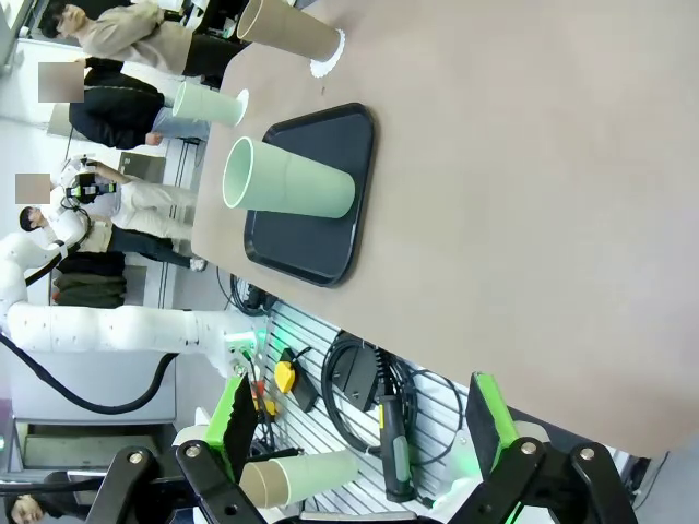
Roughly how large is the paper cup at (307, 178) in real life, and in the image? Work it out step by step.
True size ≈ 16.9 cm
Edges: (226, 171), (353, 183)
Size in the image = sqrt((353 - 226)^2 + (183 - 171)^2) = 128 px
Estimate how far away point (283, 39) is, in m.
0.542
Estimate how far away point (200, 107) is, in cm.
82.2
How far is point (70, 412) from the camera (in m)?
3.776
